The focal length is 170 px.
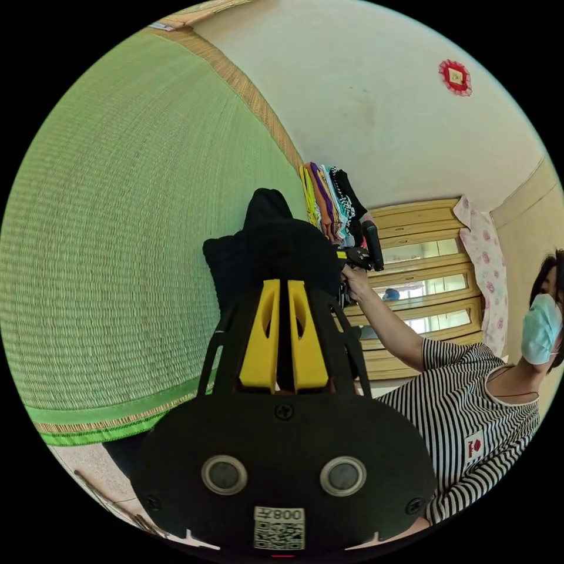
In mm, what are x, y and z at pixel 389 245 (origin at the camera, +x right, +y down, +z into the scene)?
(1091, -430, 1477)

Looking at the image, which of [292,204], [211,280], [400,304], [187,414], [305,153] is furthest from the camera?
[400,304]

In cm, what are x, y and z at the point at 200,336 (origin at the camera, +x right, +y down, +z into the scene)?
(-10.6, 6.4, 18.9)

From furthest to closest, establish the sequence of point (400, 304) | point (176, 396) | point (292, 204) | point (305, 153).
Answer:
point (400, 304), point (305, 153), point (292, 204), point (176, 396)

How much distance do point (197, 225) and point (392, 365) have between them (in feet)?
6.74

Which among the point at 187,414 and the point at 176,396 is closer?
the point at 187,414

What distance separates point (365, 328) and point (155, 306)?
1904 mm

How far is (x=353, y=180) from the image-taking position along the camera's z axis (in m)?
1.16

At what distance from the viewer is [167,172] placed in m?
0.16

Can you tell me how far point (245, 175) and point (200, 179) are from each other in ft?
0.52

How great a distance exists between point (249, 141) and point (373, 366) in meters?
2.08

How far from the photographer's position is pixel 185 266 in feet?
0.61

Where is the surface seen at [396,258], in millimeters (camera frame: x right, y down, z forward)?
(1203, -298, 1505)

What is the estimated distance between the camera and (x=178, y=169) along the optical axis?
174 millimetres

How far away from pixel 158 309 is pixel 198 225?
0.13 metres

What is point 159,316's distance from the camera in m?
0.14

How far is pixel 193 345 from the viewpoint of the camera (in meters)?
0.18

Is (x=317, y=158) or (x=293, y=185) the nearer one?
(x=293, y=185)

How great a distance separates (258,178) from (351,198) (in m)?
0.58

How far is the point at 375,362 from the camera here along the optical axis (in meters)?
1.55

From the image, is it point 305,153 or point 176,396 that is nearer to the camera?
point 176,396

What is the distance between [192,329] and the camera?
0.594 feet

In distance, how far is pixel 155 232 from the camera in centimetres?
14.9
